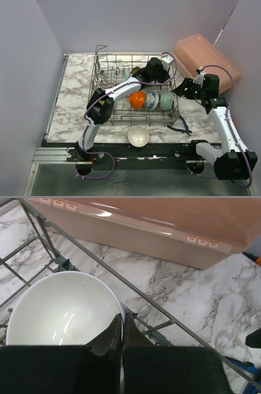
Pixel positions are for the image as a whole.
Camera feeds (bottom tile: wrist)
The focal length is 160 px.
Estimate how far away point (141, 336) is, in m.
0.092
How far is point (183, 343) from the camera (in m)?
0.326
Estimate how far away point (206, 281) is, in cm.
38.2
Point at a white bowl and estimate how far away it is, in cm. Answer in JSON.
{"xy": [61, 308], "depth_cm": 18.0}
